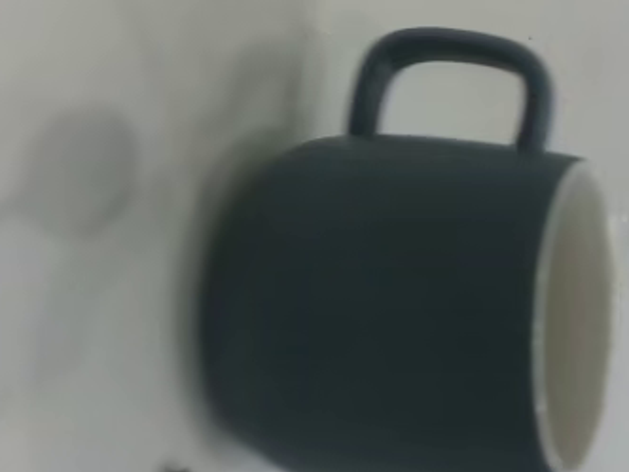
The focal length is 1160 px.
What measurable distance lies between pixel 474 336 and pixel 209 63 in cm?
10.7

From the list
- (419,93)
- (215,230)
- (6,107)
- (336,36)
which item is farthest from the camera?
(419,93)

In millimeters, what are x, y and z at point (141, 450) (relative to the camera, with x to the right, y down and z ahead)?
(-42, 52, 288)

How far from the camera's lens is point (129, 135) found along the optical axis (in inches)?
11.16

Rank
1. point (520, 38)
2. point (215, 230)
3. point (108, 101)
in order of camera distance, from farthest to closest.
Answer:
point (520, 38)
point (215, 230)
point (108, 101)

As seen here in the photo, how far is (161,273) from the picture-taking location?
29.4cm

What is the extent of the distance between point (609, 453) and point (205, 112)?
0.539 metres

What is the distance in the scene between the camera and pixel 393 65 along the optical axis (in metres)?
0.336

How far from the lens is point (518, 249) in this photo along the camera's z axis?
0.862ft

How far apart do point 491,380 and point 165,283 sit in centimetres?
8.7

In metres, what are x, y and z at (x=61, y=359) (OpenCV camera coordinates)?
(-0.055, 0.027, 0.262)

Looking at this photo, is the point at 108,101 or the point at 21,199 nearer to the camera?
the point at 21,199

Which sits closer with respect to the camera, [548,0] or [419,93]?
[419,93]

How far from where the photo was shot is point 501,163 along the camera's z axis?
282 millimetres

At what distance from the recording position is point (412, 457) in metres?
0.281

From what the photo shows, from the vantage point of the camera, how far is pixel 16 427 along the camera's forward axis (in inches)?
9.83

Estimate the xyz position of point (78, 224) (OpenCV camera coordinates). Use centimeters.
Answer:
(-5.2, -0.2, 26.7)

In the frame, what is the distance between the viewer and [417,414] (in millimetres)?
276

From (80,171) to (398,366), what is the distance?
0.280 feet

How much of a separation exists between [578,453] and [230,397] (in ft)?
0.301

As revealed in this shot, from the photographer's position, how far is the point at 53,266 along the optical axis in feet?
0.850

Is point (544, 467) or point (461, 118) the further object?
point (461, 118)

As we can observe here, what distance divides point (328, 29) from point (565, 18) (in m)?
0.303
